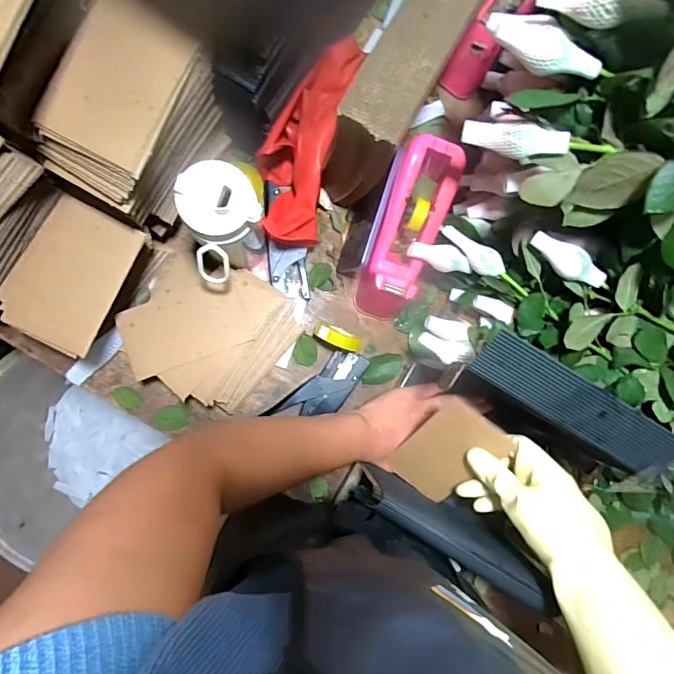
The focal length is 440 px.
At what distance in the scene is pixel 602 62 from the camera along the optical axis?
13.90 inches

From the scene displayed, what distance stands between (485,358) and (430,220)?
0.19 meters

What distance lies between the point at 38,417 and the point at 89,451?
16.0cm

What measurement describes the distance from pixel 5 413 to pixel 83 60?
96.1 cm

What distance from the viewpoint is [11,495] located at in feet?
3.53

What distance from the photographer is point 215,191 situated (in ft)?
1.26

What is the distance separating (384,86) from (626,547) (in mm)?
661

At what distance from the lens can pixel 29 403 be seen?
3.547 ft

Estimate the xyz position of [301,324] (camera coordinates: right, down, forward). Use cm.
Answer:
(-4.7, -1.6, 57.6)

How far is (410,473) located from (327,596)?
1.046ft

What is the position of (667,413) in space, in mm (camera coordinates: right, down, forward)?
(359, 83, 482)

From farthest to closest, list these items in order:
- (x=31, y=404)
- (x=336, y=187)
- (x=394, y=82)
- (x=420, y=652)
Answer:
(x=31, y=404)
(x=336, y=187)
(x=394, y=82)
(x=420, y=652)

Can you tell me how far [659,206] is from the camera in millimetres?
346

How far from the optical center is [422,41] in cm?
38.4

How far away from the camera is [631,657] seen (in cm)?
34.6

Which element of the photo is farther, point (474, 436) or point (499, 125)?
point (474, 436)

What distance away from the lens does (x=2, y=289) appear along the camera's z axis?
448 mm

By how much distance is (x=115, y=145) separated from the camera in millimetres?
346

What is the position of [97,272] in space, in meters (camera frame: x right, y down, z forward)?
(-0.242, -0.065, 0.448)

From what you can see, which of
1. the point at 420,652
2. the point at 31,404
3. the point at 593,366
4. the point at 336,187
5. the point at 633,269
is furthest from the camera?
the point at 31,404

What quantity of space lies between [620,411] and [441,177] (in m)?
0.30

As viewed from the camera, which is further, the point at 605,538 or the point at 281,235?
the point at 281,235

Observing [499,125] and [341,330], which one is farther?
[341,330]
